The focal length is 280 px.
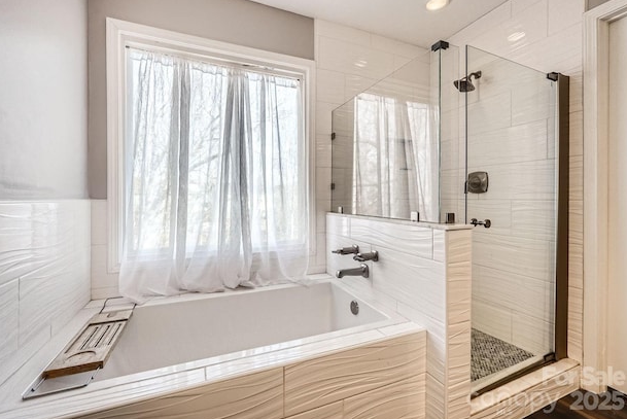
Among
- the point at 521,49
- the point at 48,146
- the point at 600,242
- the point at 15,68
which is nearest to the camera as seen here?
the point at 15,68

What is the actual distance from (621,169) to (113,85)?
8.52 feet

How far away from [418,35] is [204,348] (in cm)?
254

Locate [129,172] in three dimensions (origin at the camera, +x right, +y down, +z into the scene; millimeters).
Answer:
(-983, -199, 1509)

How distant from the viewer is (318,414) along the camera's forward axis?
3.13 feet

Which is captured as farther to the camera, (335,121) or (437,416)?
(335,121)

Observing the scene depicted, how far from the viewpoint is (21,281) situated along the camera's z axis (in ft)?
3.05

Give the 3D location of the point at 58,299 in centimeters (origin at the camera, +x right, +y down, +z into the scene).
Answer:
(-104, 37, 116)

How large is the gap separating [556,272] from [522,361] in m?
0.50

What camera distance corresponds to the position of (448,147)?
3.96ft

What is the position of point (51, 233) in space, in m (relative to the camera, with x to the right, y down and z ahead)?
(-1.03, 0.09, 1.12)

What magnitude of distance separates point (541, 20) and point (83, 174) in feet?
8.62

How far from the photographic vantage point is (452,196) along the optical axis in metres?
1.19

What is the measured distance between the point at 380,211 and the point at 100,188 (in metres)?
1.49

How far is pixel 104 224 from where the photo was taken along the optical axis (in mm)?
1506

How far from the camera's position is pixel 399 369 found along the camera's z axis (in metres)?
1.09

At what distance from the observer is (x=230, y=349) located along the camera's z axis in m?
1.54

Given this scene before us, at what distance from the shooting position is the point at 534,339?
4.97 feet

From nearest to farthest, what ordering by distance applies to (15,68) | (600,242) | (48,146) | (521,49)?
(15,68)
(48,146)
(600,242)
(521,49)

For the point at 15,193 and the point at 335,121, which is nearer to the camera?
the point at 15,193

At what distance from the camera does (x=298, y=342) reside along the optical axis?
1.05 meters

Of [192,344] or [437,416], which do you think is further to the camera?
[192,344]

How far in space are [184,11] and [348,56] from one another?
3.48ft
